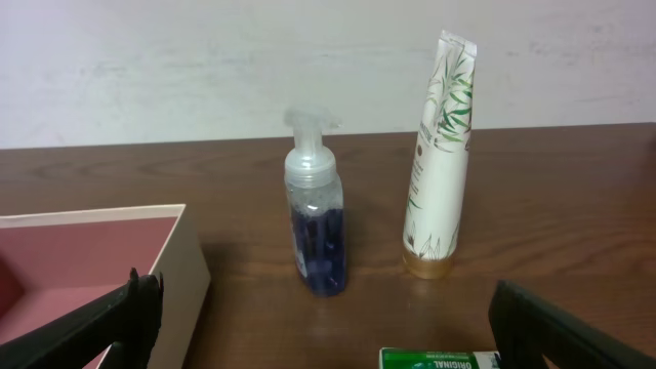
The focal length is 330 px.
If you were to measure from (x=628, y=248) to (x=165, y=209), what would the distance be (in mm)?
450

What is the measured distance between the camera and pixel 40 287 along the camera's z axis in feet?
1.086

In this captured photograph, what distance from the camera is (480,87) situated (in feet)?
1.860

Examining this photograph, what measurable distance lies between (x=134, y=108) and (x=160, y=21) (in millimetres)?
172

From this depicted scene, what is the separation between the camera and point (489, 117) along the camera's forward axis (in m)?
0.594

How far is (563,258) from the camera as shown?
32.7 centimetres

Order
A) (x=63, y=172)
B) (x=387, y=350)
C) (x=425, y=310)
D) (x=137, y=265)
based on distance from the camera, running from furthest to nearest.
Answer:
(x=63, y=172), (x=137, y=265), (x=425, y=310), (x=387, y=350)

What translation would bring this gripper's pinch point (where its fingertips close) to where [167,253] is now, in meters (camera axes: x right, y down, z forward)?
(-0.117, 0.018, 0.151)

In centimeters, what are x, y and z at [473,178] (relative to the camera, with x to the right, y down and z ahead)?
(20.8, -0.6, 46.5)

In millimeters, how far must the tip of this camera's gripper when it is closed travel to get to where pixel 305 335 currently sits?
203

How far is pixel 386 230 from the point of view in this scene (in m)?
0.383

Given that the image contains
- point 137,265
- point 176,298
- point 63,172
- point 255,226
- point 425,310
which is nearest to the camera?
point 176,298

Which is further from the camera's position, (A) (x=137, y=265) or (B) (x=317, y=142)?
(A) (x=137, y=265)

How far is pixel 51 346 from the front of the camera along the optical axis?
0.194 feet

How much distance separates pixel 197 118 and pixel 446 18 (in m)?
0.461

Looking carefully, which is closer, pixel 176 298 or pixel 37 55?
pixel 176 298

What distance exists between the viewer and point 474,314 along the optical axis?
0.923 feet

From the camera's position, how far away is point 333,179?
259 millimetres

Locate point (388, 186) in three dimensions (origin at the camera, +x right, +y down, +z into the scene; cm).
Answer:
(8.9, 0.4, 46.4)

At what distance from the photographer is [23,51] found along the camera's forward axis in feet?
1.869

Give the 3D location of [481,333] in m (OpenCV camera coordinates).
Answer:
(0.126, 0.122, 0.266)

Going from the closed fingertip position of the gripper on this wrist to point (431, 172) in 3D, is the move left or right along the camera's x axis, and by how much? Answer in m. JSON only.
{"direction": "right", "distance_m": 0.083}

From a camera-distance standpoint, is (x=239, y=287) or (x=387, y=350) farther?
(x=239, y=287)

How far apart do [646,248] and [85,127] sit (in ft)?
2.846

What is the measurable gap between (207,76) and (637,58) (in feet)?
2.323

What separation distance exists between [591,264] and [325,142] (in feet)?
1.348

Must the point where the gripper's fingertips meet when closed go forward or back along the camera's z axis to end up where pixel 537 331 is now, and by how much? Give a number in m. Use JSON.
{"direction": "back", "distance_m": 0.020}
